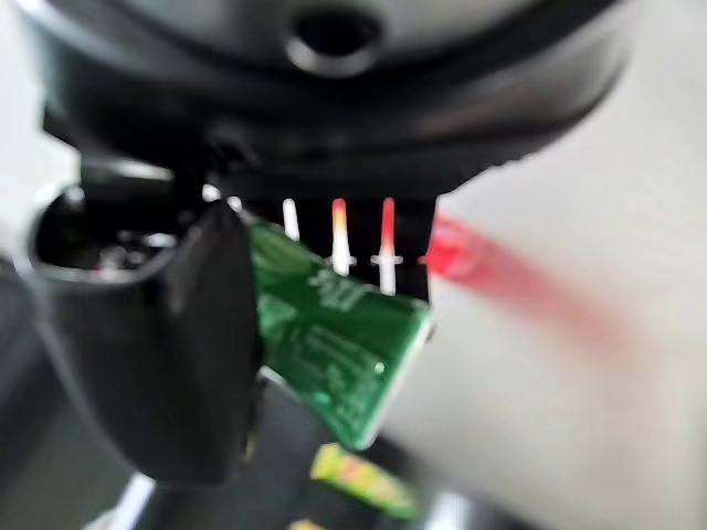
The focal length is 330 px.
deeper object, point (212,350) vs point (423,319): point (423,319)
point (130,110) z-depth (centimetres): 5.0
point (336,189) distance from viewpoint (centimetres): 7.7
estimated depth of point (206,363) (centimetres): 7.0
3D dist point (423,319) to point (244,236) (centimetres): 5.5
true distance point (371,341) to point (206,363) (centimetres): 4.5
more distant: point (371,341) or point (244,236): point (371,341)
Euclidean point (336,189)–point (212,350) (centimetres): 4.5
